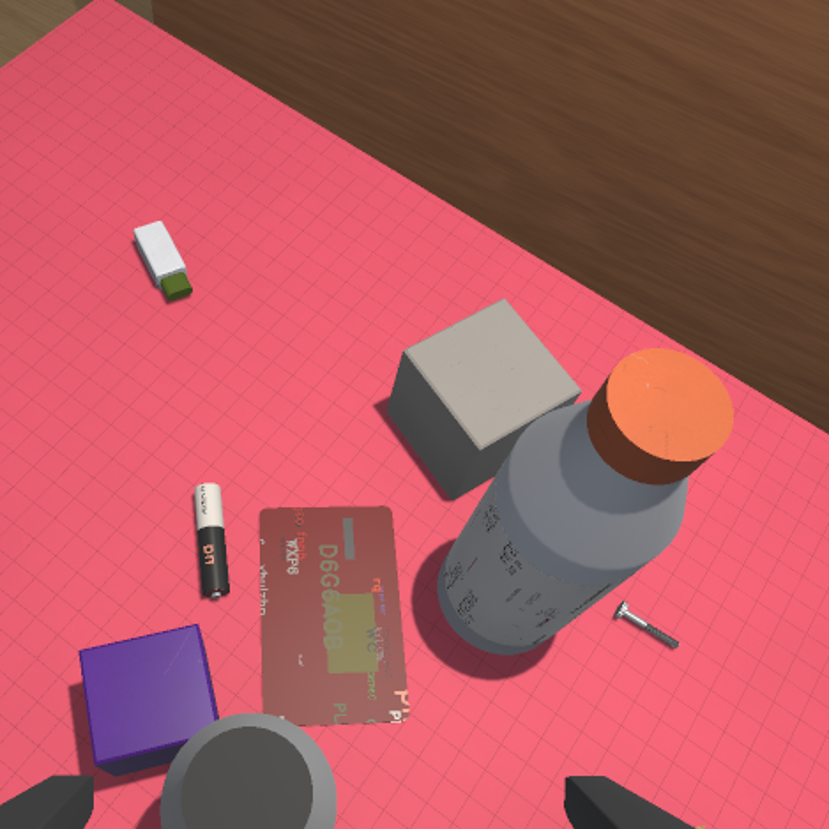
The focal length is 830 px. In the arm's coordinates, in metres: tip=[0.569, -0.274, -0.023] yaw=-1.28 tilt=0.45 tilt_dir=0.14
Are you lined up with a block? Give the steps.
Block: pixel (147, 699)
Where the gripper would land: (308, 812)
Offset right in the image ≈ -0.048 m
Offset up in the image ≈ 0.036 m
Image right, in the arm's axes = (cos(yaw), sin(yaw)) = (cos(-1.28), sin(-1.28)) = (0.287, -0.958)
Image up, in the arm's axes = (-sin(yaw), cos(yaw)) = (0.958, 0.287)
Move = offset right × image right + offset up × image up = -0.048 × (0.287, -0.958) + 0.036 × (0.958, 0.287) = (0.021, 0.056) m
New position = tip + move = (0.569, -0.274) + (0.021, 0.056) = (0.590, -0.218) m
Distance to move = √(0.021² + 0.056²) = 0.060 m
Lined up (within 0.02 m)? 0.060 ≥ 0.02, so no
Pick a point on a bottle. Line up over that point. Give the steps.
Bottle: pixel (248, 806)
Where the gripper would land: (308, 812)
Offset right in the image ≈ -0.013 m
Offset up in the image ≈ 0.001 m
Image right, in the arm's axes = (cos(yaw), sin(yaw)) = (cos(-1.28), sin(-1.28)) = (0.287, -0.958)
Image up, in the arm's axes = (-sin(yaw), cos(yaw)) = (0.958, 0.287)
Move = offset right × image right + offset up × image up = -0.013 × (0.287, -0.958) + 0.001 × (0.958, 0.287) = (-0.003, 0.013) m
New position = tip + move = (0.569, -0.274) + (-0.003, 0.013) = (0.566, -0.261) m
Distance to move = √((-0.003)² + 0.013²) = 0.013 m
Lined up already (within 0.02 m)? 0.013 < 0.02, so yes
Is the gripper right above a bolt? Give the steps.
Bolt: pixel (644, 624)
Where the gripper would land: (308, 812)
Offset right in the image ≈ 0.135 m
Offset up in the image ≈ 0.074 m
Image right, in the arm's axes = (cos(yaw), sin(yaw)) = (cos(-1.28), sin(-1.28)) = (0.287, -0.958)
Image up, in the arm's axes = (-sin(yaw), cos(yaw)) = (0.958, 0.287)
Move = offset right × image right + offset up × image up = 0.135 × (0.287, -0.958) + 0.074 × (0.958, 0.287) = (0.110, -0.108) m
New position = tip + move = (0.569, -0.274) + (0.110, -0.108) = (0.679, -0.382) m
Distance to move = √(0.110² + (-0.108)²) = 0.154 m
Lined up (within 0.02 m)? 0.154 ≥ 0.02, so no
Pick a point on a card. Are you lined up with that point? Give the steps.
Card: pixel (331, 616)
Where the gripper would land: (308, 812)
Offset right in the image ≈ 0.013 m
Offset up in the image ≈ 0.075 m
Image right, in the arm's axes = (cos(yaw), sin(yaw)) = (cos(-1.28), sin(-1.28)) = (0.287, -0.958)
Image up, in the arm's axes = (-sin(yaw), cos(yaw)) = (0.958, 0.287)
Move = offset right × image right + offset up × image up = 0.013 × (0.287, -0.958) + 0.075 × (0.958, 0.287) = (0.076, 0.009) m
New position = tip + move = (0.569, -0.274) + (0.076, 0.009) = (0.645, -0.265) m
Distance to move = √(0.076² + 0.009²) = 0.077 m
Lined up (within 0.02 m)? 0.077 ≥ 0.02, so no
